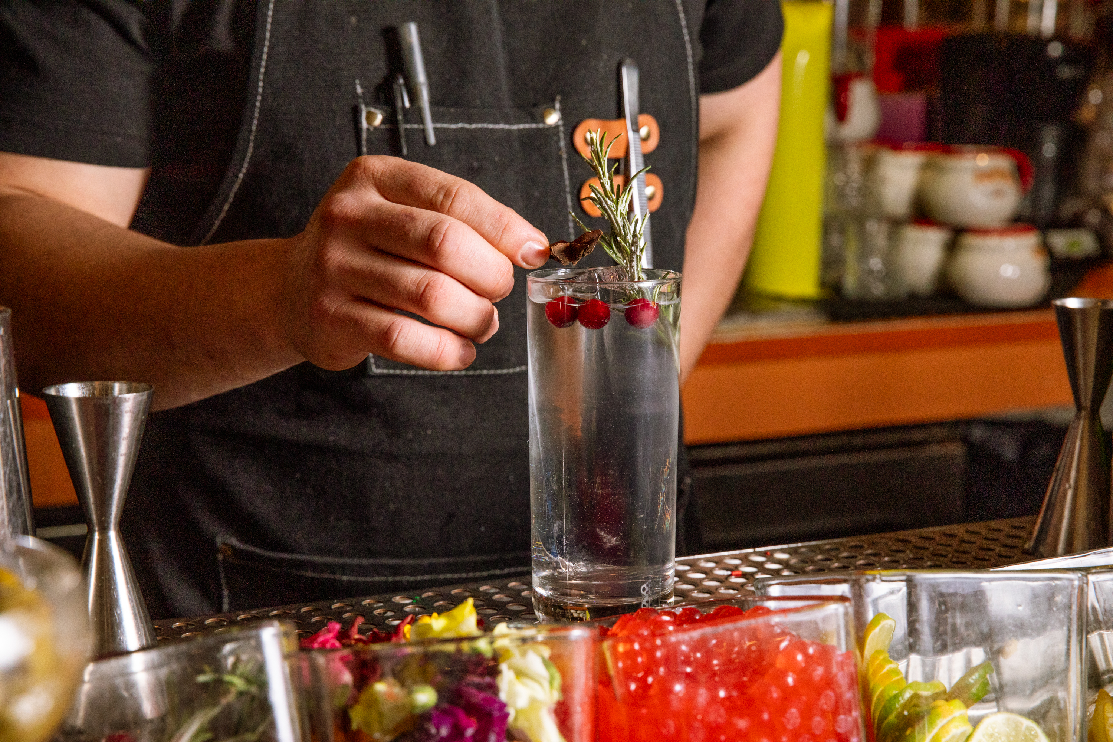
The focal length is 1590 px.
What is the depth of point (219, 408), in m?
0.943
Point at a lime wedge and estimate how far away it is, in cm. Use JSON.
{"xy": [904, 699], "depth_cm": 58.9}
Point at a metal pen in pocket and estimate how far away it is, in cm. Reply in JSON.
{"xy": [417, 76], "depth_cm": 89.6}
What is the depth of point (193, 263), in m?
0.809
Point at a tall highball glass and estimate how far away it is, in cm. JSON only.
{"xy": [601, 438], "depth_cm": 66.8}
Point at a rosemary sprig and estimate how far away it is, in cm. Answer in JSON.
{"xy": [616, 209], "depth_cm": 70.7}
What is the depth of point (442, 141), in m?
0.923
